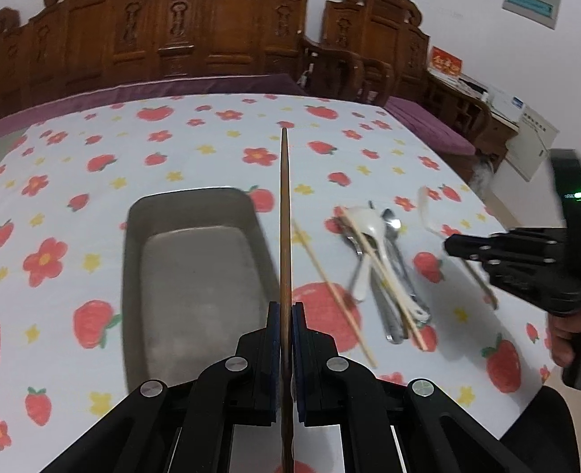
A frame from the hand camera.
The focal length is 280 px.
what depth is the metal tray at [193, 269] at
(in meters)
0.257 m
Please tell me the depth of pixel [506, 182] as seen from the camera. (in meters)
1.400 m
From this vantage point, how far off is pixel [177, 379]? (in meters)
0.184 m
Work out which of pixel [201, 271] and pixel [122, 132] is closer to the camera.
pixel [201, 271]
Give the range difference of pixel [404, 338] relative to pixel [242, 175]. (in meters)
-0.131 m
